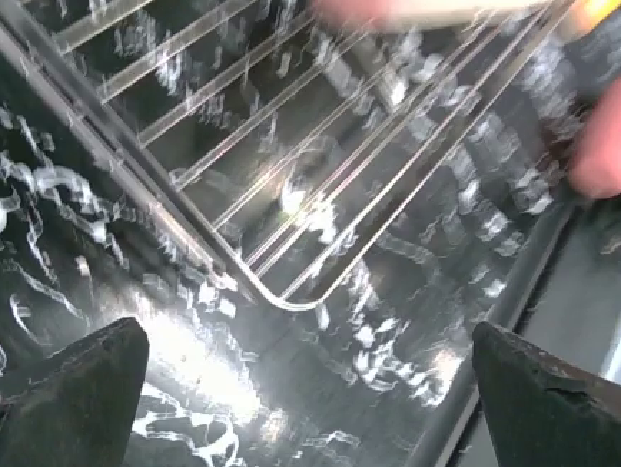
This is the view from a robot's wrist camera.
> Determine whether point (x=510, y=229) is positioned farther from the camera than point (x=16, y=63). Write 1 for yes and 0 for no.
1
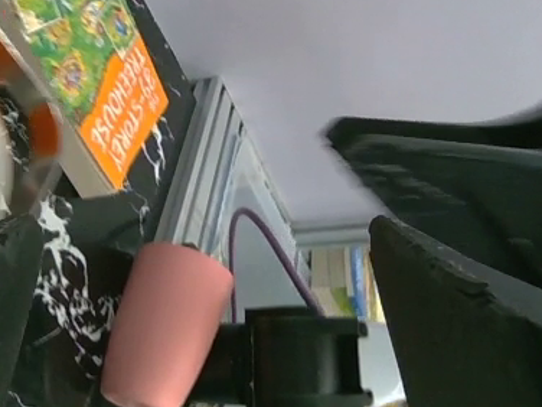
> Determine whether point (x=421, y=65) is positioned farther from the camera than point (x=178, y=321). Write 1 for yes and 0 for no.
1
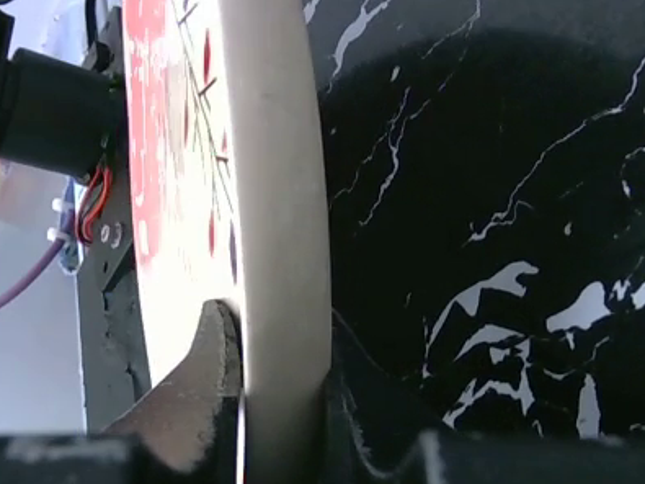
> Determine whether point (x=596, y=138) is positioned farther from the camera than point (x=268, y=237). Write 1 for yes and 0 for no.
1
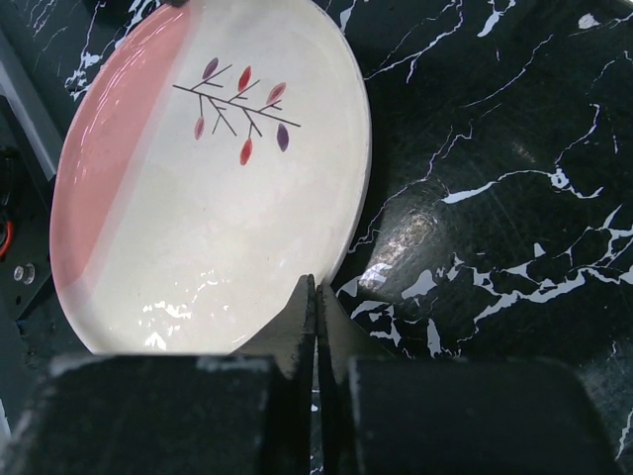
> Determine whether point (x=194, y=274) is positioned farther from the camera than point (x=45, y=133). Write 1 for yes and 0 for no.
0
